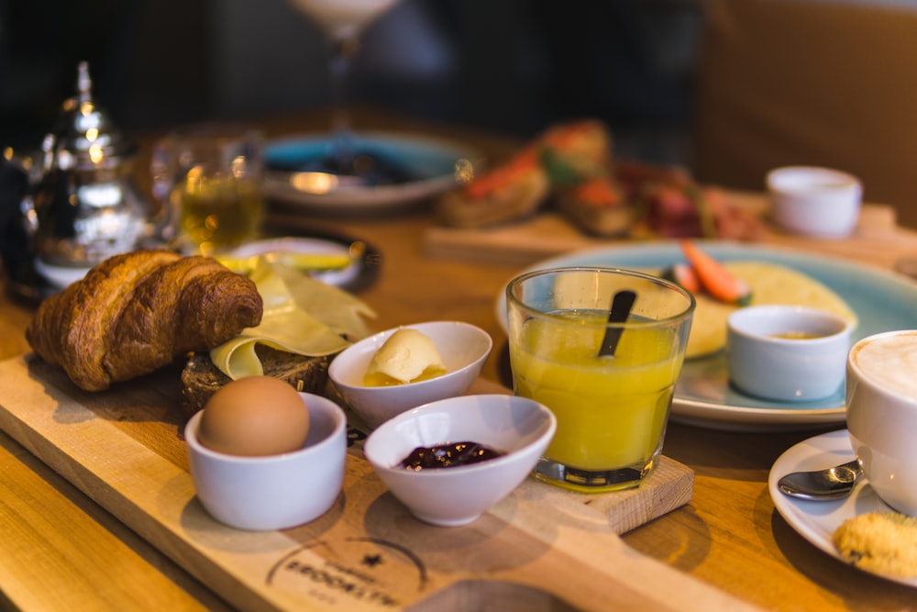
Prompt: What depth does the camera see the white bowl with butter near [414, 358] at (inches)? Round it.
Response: ~30in

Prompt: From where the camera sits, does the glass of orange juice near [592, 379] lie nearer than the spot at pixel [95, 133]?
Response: Yes

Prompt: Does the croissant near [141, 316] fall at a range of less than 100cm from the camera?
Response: Yes

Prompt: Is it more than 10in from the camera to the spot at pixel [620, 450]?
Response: Yes

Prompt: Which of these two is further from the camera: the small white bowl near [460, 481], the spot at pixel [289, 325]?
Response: The spot at pixel [289, 325]

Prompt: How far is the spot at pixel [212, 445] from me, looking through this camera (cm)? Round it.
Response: ~68cm

